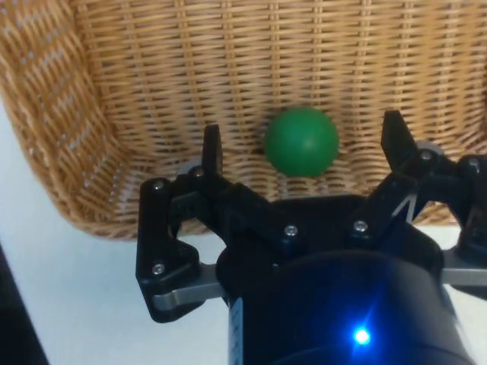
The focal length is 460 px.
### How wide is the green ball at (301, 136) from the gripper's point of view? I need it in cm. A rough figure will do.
~4 cm

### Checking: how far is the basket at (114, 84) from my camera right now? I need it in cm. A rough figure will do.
~28 cm

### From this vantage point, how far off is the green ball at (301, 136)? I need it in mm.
~260 mm

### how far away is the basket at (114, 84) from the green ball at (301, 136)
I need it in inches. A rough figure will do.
~5 in

